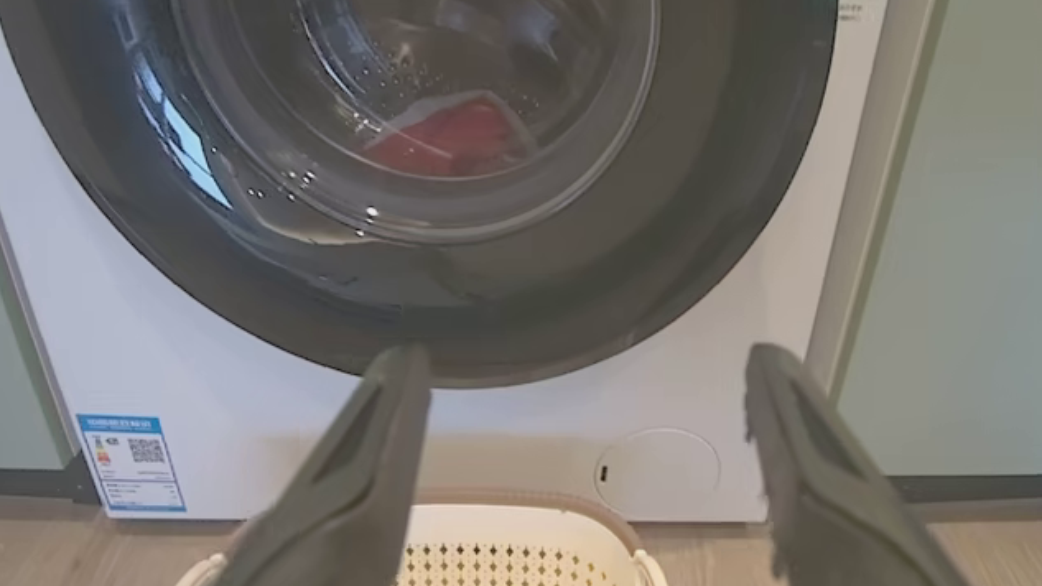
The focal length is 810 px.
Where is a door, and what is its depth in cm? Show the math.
Position in the image: (89, 116)
Endpoints: (7, 46), (833, 46)
Apparent size = 833 - 7 = 826 px
Actual size ≈ 50.4 cm
Depth = focal length × actual size / apparent size = 810 × 50.4 / 826 = 49.4 cm
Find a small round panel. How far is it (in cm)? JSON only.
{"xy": [659, 469], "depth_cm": 73.4}
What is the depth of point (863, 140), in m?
0.584
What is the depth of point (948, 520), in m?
0.833
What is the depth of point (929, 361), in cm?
69.5
